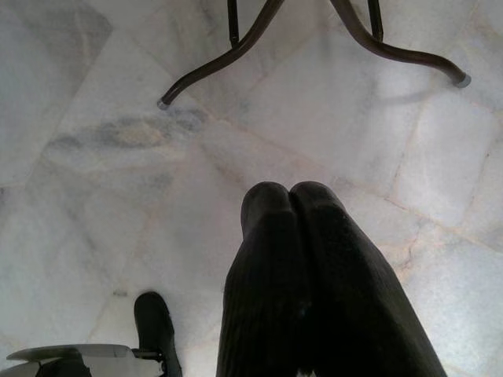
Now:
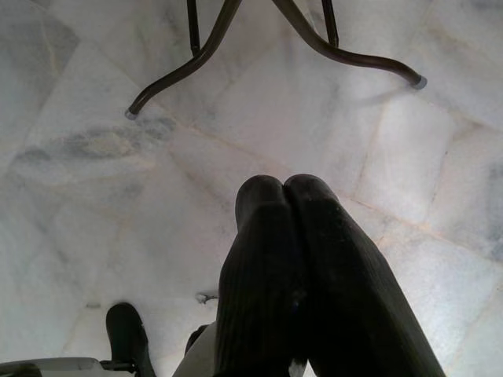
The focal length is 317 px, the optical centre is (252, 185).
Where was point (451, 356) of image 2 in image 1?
[484, 365]
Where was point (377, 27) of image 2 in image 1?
[419, 22]
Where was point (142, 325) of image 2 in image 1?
[169, 315]
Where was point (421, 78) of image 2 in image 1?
[465, 76]
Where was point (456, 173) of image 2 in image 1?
[497, 176]
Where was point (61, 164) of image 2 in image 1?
[92, 152]
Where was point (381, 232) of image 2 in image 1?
[414, 234]
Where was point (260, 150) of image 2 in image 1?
[293, 145]
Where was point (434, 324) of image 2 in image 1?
[467, 332]
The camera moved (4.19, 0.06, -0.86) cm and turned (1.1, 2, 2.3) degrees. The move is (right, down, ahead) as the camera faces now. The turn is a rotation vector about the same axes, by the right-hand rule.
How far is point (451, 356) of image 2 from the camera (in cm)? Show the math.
Same point in image 1: (484, 365)
Lens distortion: small
With the camera's turn undone = (484, 365) rotated by (-1.1, -2, -2.3) degrees = (477, 359)
Disparity in x = 477 - 451 = 26 px
Pixels from centre = 477 - 252 = 225 px
Depth = (focal length · move right - pixels from centre · move ahead) / disparity = (317 · 4.19 - 225 · (-0.86)) / 26 = (1328.23 - (-193.5)) / 26 = 1521.73 / 26 = 58.5 cm
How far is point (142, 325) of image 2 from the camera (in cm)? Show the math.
Same point in image 1: (169, 315)
Lens distortion: small
With the camera's turn undone = (169, 315) rotated by (-1.1, -2, -2.3) degrees = (162, 327)
Disparity in x = 162 - 142 = 20 px
Pixels from centre = 162 - 252 = -90 px
Depth = (focal length · move right - pixels from centre · move ahead) / disparity = (317 · 4.19 - (-90) · (-0.86)) / 20 = (1328.23 - 77.4) / 20 = 1250.83 / 20 = 62.5 cm
